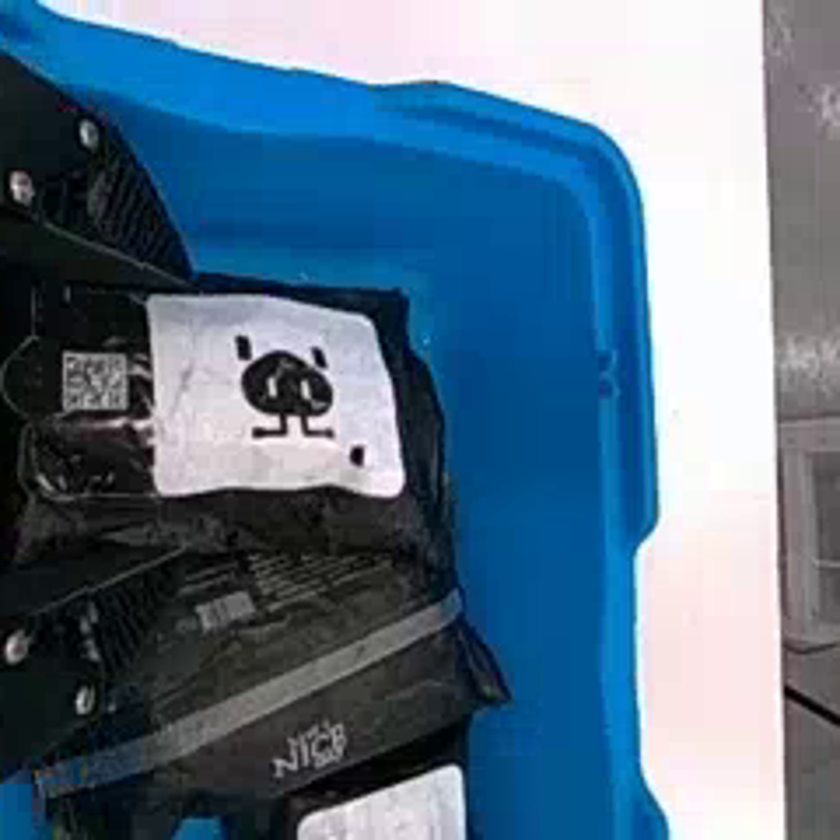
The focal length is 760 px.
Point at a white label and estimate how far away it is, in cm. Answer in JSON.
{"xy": [274, 397], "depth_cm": 18.8}
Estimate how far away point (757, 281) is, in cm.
38.3
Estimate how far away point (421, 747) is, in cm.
23.7
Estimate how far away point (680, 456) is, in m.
0.35
